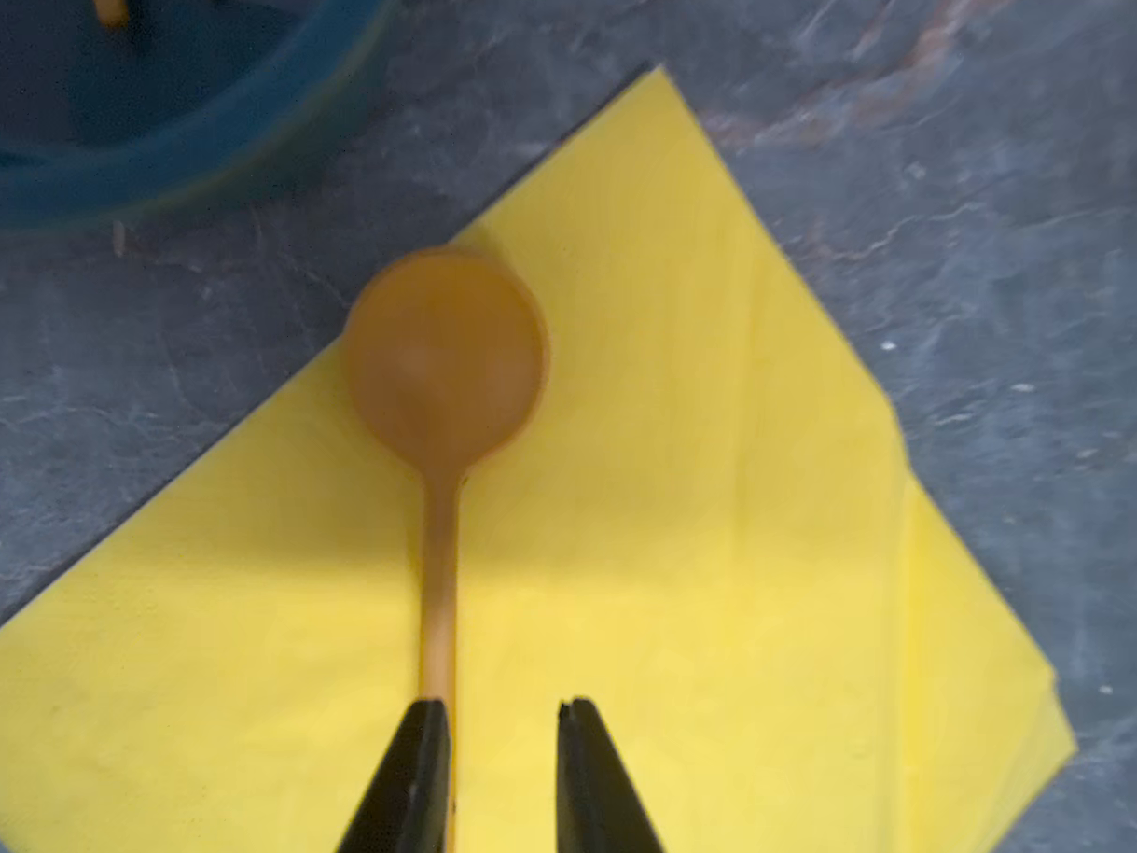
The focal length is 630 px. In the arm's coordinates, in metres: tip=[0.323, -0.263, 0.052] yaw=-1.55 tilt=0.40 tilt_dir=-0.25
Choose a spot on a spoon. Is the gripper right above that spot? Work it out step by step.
Spoon: at (445, 343)
Going straight down, the gripper lands at: (469, 608)
Offset right in the image: about -0.005 m
Offset up in the image: about 0.055 m
Image right, in the arm's axes = (cos(yaw), sin(yaw)) = (cos(-1.55), sin(-1.55)) = (0.021, -1.000)
Image up, in the arm's axes = (-sin(yaw), cos(yaw)) = (1.000, 0.021)
Move = offset right * image right + offset up * image up = -0.005 * (0.021, -1.000) + 0.055 * (1.000, 0.021) = (0.055, 0.006) m
New position = tip + move = (0.323, -0.263) + (0.055, 0.006) = (0.378, -0.257) m
Length of the move = sqrt(0.055^2 + 0.006^2) = 0.055 m
Lined up (within 0.02 m)? 0.055 >= 0.02, so no
